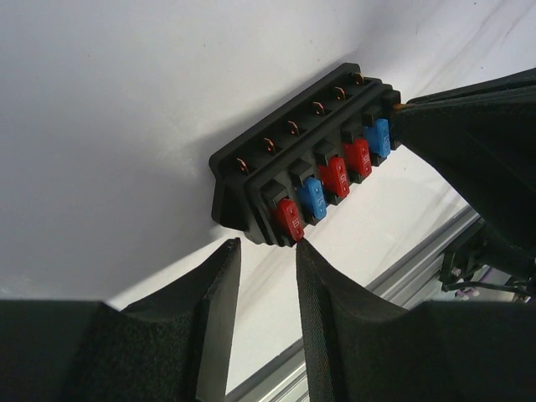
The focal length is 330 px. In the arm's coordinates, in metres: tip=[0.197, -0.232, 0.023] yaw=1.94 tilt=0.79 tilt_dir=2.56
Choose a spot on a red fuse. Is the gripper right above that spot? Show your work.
Red fuse: pixel (333, 173)
Where the gripper would land: (254, 241)
Offset right in the picture ~ 0.027 m
Offset up in the picture ~ 0.033 m
Picture right, in the arm's axes = (cos(yaw), sin(yaw)) = (cos(1.94), sin(1.94)) = (-0.361, 0.933)
Picture up, in the arm's axes = (-sin(yaw), cos(yaw)) = (-0.933, -0.361)
Move = offset right * picture right + offset up * picture up = 0.027 * (-0.361, 0.933) + 0.033 * (-0.933, -0.361) = (-0.041, 0.013) m
New position = tip + move = (0.197, -0.232) + (-0.041, 0.013) = (0.156, -0.219) m
Length of the move = sqrt((-0.041)**2 + 0.013**2) = 0.043 m
Lined up (within 0.02 m)? 0.043 >= 0.02, so no
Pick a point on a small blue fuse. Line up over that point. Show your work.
Small blue fuse: pixel (311, 194)
Where the gripper would land: (254, 241)
Offset right in the picture ~ 0.012 m
Offset up in the picture ~ 0.028 m
Picture right, in the arm's axes = (cos(yaw), sin(yaw)) = (cos(1.94), sin(1.94)) = (-0.361, 0.933)
Picture up, in the arm's axes = (-sin(yaw), cos(yaw)) = (-0.933, -0.361)
Move = offset right * picture right + offset up * picture up = 0.012 * (-0.361, 0.933) + 0.028 * (-0.933, -0.361) = (-0.030, 0.001) m
New position = tip + move = (0.197, -0.232) + (-0.030, 0.001) = (0.167, -0.231) m
Length of the move = sqrt((-0.030)**2 + 0.001**2) = 0.030 m
Lined up to begin with (within 0.02 m)? 0.030 >= 0.02, so no
